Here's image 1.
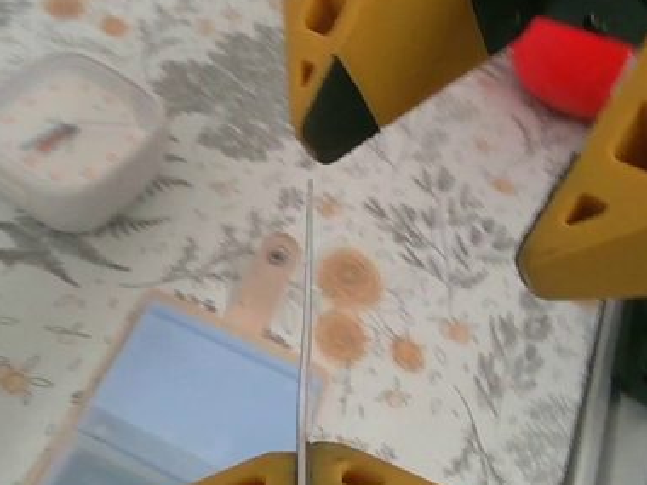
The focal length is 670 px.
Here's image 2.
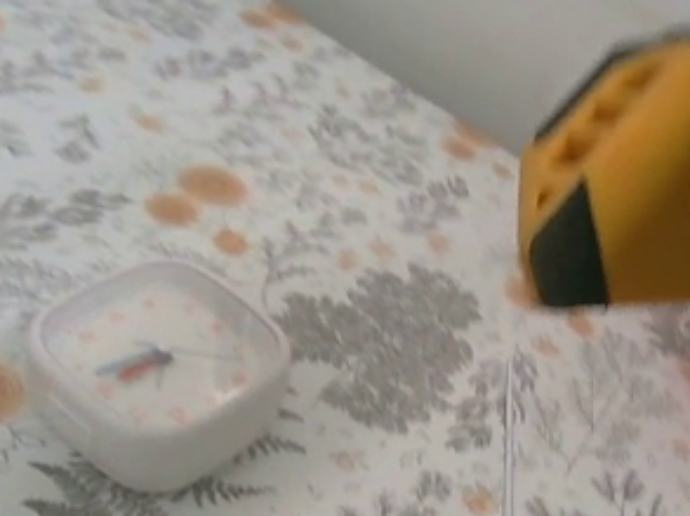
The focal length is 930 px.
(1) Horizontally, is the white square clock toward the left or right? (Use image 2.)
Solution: left
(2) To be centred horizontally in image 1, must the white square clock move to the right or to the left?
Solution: right
